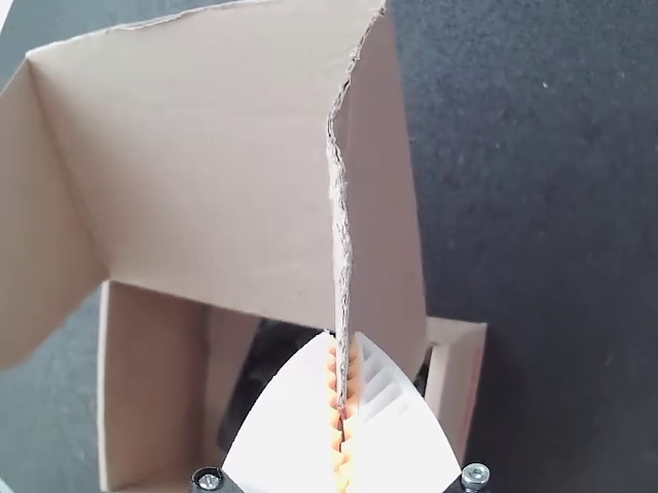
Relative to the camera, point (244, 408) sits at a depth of 12 inches.
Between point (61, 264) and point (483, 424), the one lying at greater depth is point (483, 424).
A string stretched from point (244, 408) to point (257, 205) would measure 5 inches.
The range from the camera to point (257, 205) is 8 inches.
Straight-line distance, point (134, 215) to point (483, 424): 8 inches.
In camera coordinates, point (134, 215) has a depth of 9 inches.
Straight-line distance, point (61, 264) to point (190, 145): 4 inches.
